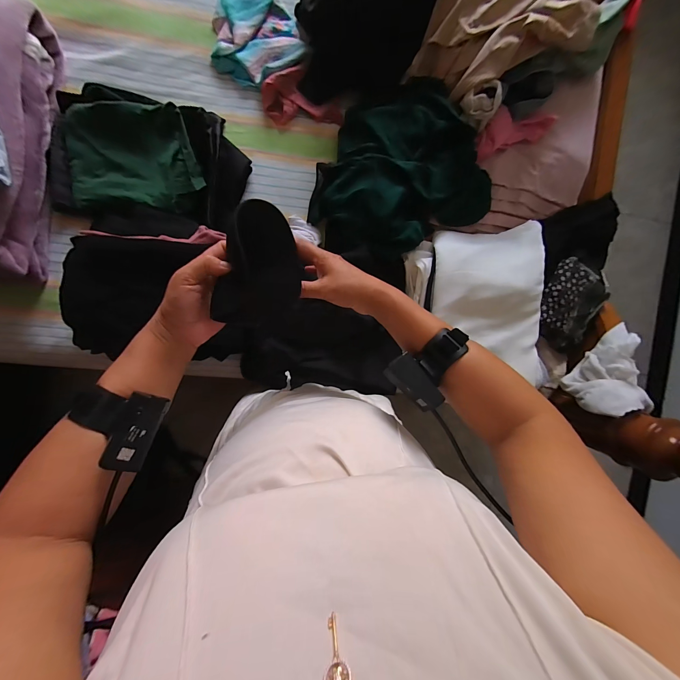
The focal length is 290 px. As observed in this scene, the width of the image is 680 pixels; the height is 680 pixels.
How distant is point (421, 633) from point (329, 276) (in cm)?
32.0

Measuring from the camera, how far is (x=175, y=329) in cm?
31.9

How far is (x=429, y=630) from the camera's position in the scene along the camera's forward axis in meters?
0.165

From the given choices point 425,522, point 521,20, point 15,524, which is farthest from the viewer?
point 521,20

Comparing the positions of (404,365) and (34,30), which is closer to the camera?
(404,365)

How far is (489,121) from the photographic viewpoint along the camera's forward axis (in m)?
0.615

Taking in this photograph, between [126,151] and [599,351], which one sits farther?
[599,351]

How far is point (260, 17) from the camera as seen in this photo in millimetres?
648

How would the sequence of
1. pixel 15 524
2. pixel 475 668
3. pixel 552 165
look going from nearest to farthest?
1. pixel 475 668
2. pixel 15 524
3. pixel 552 165

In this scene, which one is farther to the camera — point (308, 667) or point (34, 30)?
point (34, 30)

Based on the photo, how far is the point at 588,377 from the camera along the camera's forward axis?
68.0 centimetres

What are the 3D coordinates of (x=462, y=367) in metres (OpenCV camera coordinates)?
(0.133, 0.030, 0.319)

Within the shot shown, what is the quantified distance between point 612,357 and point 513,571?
69.6cm

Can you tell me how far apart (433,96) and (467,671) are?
2.657 ft

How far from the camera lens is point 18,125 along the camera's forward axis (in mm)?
513

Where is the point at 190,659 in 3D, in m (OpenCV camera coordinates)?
(-0.079, 0.169, 0.155)

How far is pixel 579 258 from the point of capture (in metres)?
0.719

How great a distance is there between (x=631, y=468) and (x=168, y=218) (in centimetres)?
108.5

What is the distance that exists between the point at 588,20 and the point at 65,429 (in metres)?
1.013

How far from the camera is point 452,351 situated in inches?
12.74

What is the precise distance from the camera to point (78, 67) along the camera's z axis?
61.6 centimetres

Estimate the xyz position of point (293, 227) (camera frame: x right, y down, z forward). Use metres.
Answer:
(-0.105, -0.257, 0.666)

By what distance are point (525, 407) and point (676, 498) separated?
53.8 cm
